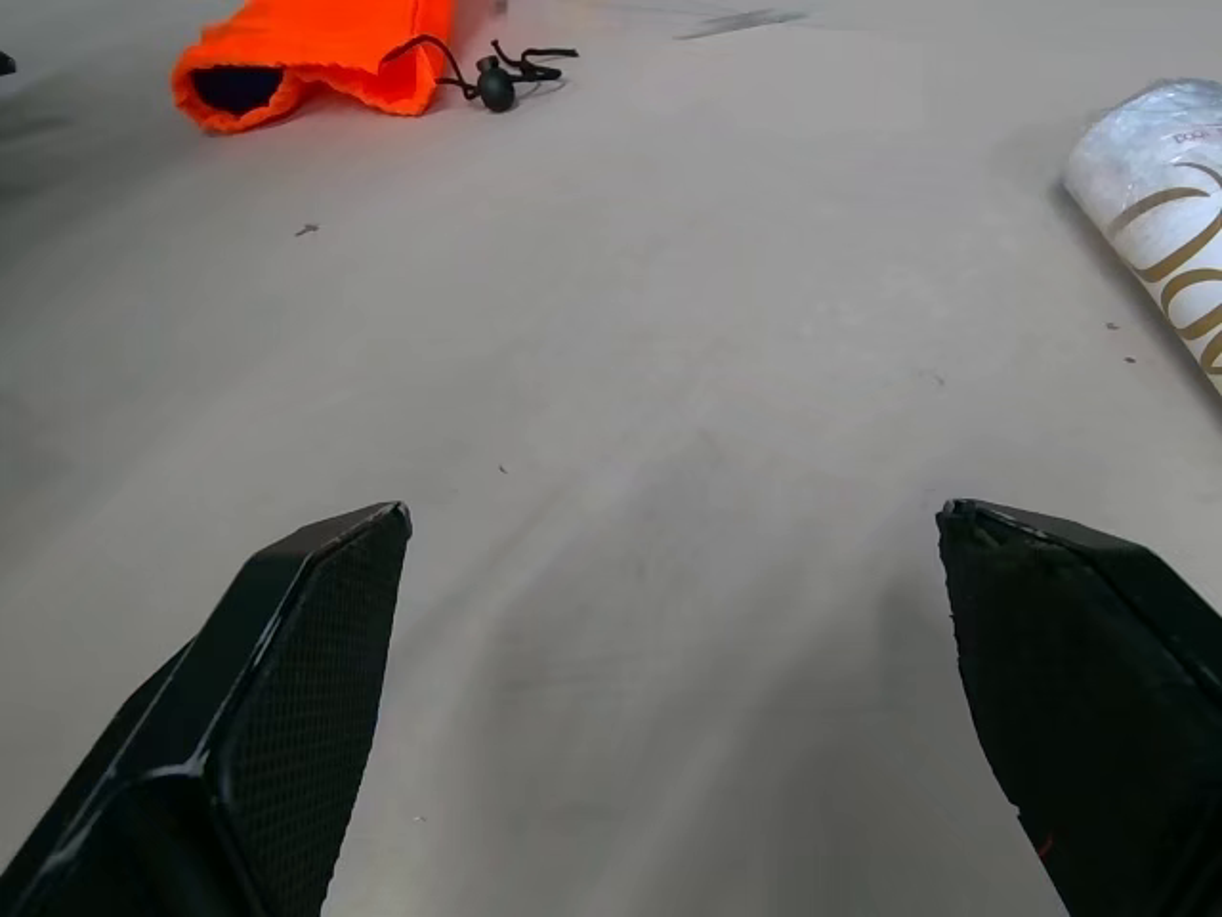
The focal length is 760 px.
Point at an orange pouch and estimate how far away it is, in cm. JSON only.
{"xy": [252, 65], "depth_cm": 31.2}
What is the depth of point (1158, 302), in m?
0.174
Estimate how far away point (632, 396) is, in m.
0.183
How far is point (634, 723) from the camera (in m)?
0.130
